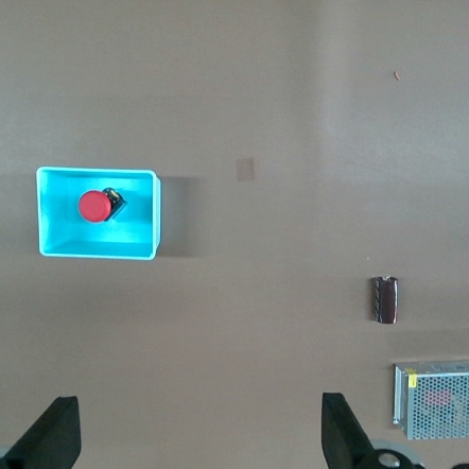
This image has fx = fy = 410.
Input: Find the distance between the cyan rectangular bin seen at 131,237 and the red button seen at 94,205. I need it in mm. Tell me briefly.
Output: The distance is about 99 millimeters.
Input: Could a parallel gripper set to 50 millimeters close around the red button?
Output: yes
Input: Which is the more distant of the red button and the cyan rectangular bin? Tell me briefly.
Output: I think the cyan rectangular bin.
